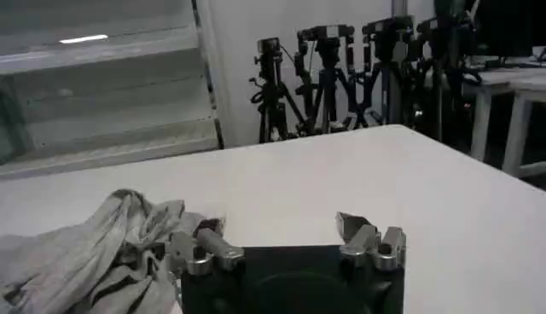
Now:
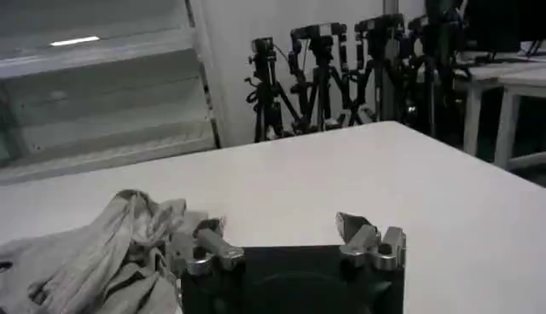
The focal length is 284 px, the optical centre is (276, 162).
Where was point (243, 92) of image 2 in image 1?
[248, 93]
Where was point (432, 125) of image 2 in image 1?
[440, 129]
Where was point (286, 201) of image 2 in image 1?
[287, 205]
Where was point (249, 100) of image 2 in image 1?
[254, 100]
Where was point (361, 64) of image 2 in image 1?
[368, 66]
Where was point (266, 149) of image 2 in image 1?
[270, 150]
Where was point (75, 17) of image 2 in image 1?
[82, 14]
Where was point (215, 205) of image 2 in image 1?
[215, 204]
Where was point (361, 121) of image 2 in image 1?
[367, 124]
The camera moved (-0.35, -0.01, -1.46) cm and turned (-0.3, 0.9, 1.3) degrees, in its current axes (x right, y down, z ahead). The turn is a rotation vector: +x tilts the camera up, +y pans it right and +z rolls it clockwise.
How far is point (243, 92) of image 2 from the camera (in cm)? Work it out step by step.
In image 1: (248, 93)
Lens distortion: small
Corrected for the turn = (248, 93) rotated by (0.3, -0.9, -1.3) degrees = (242, 92)
Shift in x = 242 - 243 = -1 px, too small to triangulate
Depth by eye ≈ 159.4 cm
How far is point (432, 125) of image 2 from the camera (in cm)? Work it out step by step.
In image 1: (440, 129)
Lens distortion: small
Corrected for the turn = (440, 129) rotated by (0.3, -0.9, -1.3) degrees = (433, 124)
Shift in x = 433 - 432 = 1 px, too small to triangulate
Depth by eye ≈ 129.1 cm
